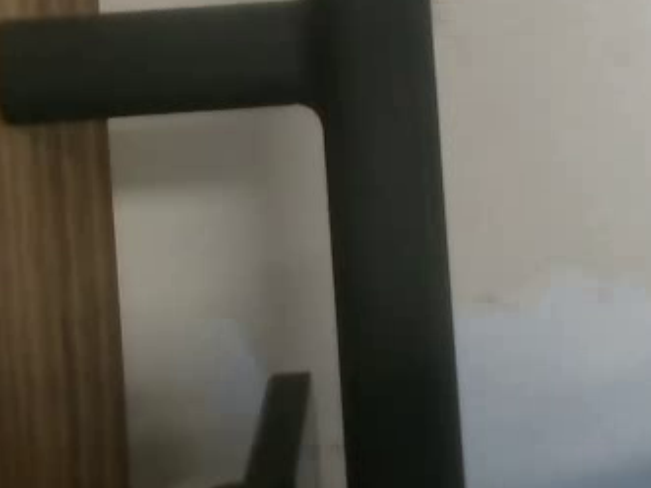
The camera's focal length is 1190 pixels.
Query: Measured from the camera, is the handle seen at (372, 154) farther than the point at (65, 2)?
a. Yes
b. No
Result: b
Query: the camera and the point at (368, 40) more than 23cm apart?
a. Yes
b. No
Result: b
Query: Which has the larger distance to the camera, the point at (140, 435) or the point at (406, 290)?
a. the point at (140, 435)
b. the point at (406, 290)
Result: a
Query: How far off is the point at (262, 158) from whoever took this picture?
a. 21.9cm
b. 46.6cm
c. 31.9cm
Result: a
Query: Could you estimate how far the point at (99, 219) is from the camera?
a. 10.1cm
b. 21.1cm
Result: b
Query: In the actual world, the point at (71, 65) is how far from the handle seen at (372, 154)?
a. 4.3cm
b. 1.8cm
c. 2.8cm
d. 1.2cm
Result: a
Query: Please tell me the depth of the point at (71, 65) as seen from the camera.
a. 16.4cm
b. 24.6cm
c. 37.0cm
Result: a
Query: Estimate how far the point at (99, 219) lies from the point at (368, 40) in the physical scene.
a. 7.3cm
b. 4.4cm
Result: a
